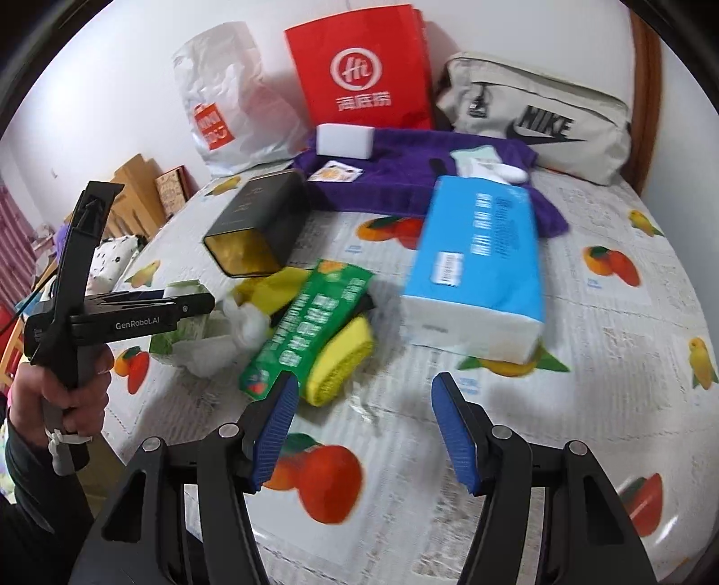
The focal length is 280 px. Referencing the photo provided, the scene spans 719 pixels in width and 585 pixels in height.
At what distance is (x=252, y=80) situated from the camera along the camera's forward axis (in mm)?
347

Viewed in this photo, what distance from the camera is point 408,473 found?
0.476 ft

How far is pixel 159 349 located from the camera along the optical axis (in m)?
0.190

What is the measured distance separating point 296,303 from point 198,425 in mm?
133

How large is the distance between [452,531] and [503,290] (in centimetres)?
14.7

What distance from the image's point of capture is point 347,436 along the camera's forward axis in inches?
6.53

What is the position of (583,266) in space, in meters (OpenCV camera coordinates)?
(0.221, -0.040, 0.214)

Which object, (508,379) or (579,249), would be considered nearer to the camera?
(508,379)

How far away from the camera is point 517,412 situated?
6.03 inches

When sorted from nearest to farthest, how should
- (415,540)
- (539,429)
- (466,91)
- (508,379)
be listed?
(415,540), (539,429), (508,379), (466,91)

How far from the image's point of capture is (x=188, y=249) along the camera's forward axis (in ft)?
1.157

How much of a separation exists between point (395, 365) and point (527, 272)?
0.110 meters

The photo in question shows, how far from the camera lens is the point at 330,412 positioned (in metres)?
0.178

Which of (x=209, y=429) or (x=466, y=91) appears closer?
(x=209, y=429)

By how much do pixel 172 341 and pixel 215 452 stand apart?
17.5cm

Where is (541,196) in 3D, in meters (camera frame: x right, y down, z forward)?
(0.189, -0.117, 0.238)

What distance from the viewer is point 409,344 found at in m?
0.201
